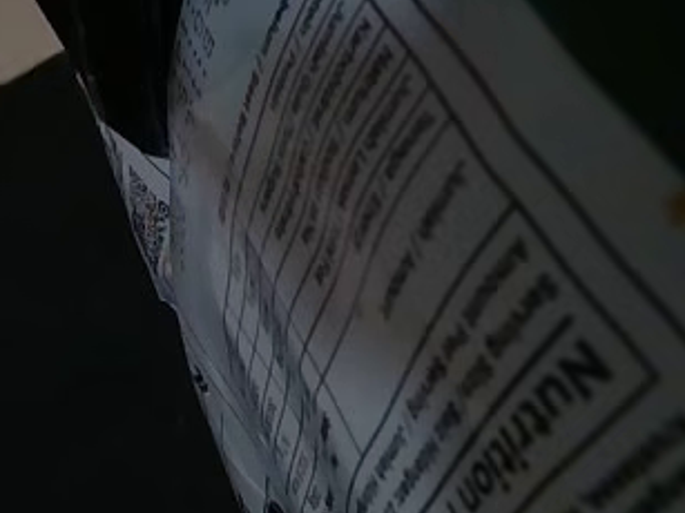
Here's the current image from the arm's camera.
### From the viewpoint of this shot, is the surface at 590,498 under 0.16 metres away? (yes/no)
Yes.

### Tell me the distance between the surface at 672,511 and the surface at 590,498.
0.006 metres.

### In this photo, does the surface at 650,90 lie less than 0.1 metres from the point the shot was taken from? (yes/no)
Yes.

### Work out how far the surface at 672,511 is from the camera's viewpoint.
0.065 metres.

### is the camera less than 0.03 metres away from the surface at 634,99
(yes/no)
No.

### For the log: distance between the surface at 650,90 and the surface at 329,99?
0.022 metres.

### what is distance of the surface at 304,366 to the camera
0.079 metres.

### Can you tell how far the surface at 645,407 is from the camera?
0.066 metres.

